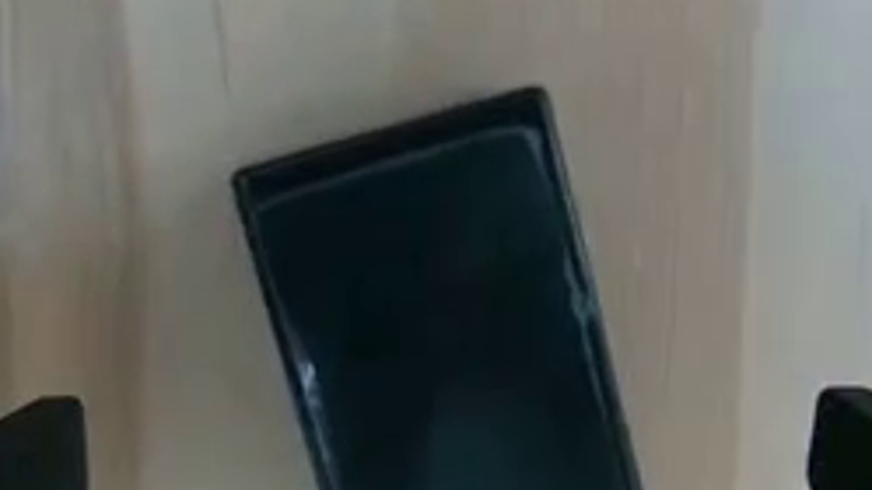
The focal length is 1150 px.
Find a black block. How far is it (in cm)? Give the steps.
Position in the image: (453, 383)
Opposite edges: (305, 437), (607, 350)
Size in the image = √((607 − 305)² + (437 − 350)²) = 314 px
Actual size ≈ 3.3 cm
Distance = focal length × actual size ÷ size in the image = 1150 × 3.3 ÷ 314 = 12.1 cm
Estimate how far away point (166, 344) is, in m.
0.133
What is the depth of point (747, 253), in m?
0.140
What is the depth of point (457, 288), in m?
0.119
